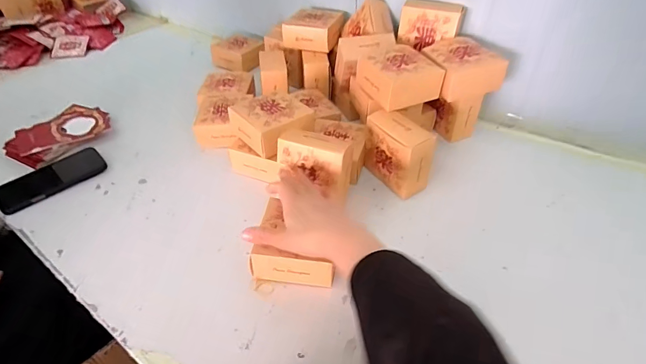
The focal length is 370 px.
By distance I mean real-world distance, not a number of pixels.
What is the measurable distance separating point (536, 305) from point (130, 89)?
91.7cm

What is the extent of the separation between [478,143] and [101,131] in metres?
0.72

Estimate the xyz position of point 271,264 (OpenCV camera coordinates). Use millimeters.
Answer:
(-63, 100, 457)

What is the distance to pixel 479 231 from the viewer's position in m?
0.54

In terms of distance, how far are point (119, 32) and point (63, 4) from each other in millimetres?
265

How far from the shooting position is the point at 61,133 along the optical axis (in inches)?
27.91

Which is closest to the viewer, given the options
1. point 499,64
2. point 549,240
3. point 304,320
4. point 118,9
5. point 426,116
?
point 304,320

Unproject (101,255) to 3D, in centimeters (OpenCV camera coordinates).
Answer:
(-30.5, 10.1, 51.5)

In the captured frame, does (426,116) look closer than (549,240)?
No

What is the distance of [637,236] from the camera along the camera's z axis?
0.50 m

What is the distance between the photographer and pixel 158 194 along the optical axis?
0.61 metres

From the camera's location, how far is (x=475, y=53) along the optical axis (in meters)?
0.62

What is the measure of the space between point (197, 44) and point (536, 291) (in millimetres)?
1038

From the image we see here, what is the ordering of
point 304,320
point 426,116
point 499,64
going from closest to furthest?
point 304,320
point 499,64
point 426,116

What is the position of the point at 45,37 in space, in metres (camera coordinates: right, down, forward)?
(-0.795, -0.415, 1.068)

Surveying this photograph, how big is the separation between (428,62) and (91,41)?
1021 millimetres

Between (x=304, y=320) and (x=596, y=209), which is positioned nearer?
(x=304, y=320)

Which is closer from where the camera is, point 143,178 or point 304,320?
point 304,320

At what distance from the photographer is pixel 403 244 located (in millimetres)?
525

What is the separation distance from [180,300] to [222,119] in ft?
1.13

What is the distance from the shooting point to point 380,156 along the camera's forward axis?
59.1 cm

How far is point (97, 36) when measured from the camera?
1.12m

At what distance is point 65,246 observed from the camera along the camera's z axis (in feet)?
1.76
